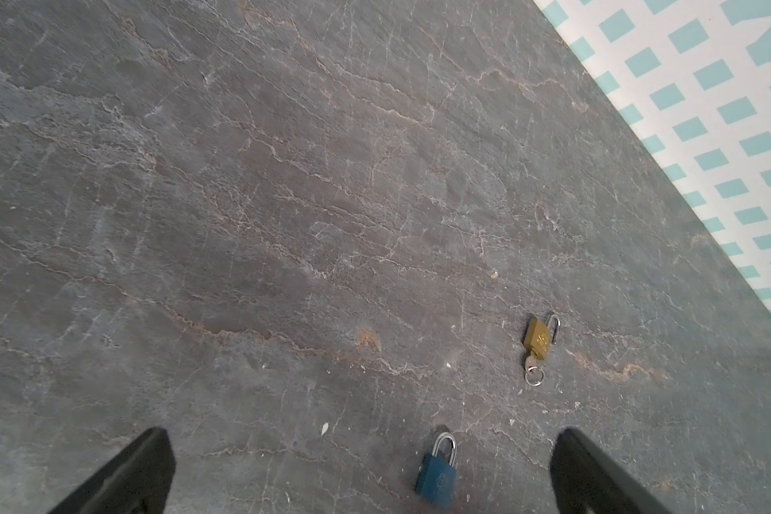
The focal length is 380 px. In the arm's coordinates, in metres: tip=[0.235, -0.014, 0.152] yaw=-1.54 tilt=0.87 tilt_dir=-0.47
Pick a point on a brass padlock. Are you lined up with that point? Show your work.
Brass padlock: at (539, 339)
Going straight down, the gripper lands at: (228, 395)
Offset right in the image ≈ 0.257 m
Offset up in the image ≈ 0.029 m
Image right, in the arm's axes = (cos(yaw), sin(yaw)) = (cos(-1.54), sin(-1.54)) = (0.031, -1.000)
Image up, in the arm's axes = (-sin(yaw), cos(yaw)) = (1.000, 0.031)
Move = offset right × image right + offset up × image up = 0.257 × (0.031, -1.000) + 0.029 × (1.000, 0.031) = (0.037, -0.256) m
Target = tip + move = (0.235, -0.014) + (0.037, -0.256) = (0.272, -0.270) m
Distance to move = √(0.037² + (-0.256)²) = 0.259 m
Lined up (within 0.02 m)? 0.259 ≥ 0.02, so no
